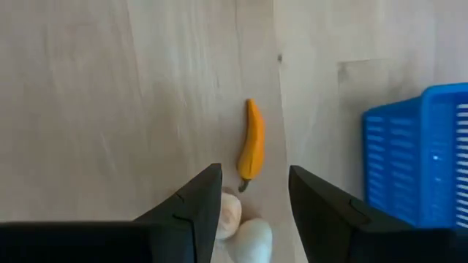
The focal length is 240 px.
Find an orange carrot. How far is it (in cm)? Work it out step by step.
Position in the image: (252, 148)
Edge pixels: (246, 187), (258, 108)
Size in pixels = √((258 − 246)² + (187 − 108)²) = 80 px
Real size ≈ 5.6 cm
Depth = focal length × real size ÷ size in pixels = 240 × 5.6 ÷ 80 = 16.8 cm
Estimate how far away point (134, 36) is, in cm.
14.2
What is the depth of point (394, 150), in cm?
15.3
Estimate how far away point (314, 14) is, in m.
0.168
